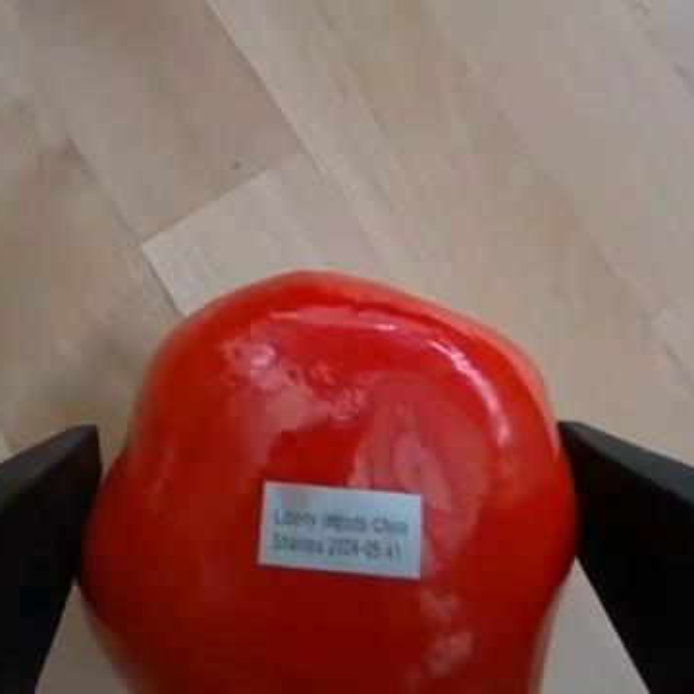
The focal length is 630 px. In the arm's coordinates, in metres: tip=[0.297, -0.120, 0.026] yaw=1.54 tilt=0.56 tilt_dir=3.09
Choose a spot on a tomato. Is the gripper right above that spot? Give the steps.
Tomato: pixel (324, 384)
Going straight down, the gripper lands at: (324, 457)
Gap right in the image ≈ -0.003 m
Gap up in the image ≈ 0.008 m
Image right, in the arm's axes = (cos(yaw), sin(yaw)) = (cos(1.54), sin(1.54)) = (0.031, 1.000)
Image up, in the arm's axes = (-sin(yaw), cos(yaw)) = (-1.000, 0.031)
Move = gap right * image right + gap up * image up = -0.003 * (0.031, 1.000) + 0.008 * (-1.000, 0.031) = (-0.008, -0.003) m
Goal = tip + move = (0.297, -0.120) + (-0.008, -0.003) = (0.289, -0.123) m
Length of the move = sqrt((-0.008)^2 + (-0.003)^2) = 0.009 m
Lined up (within 0.02 m)? 0.009 < 0.02, so yes
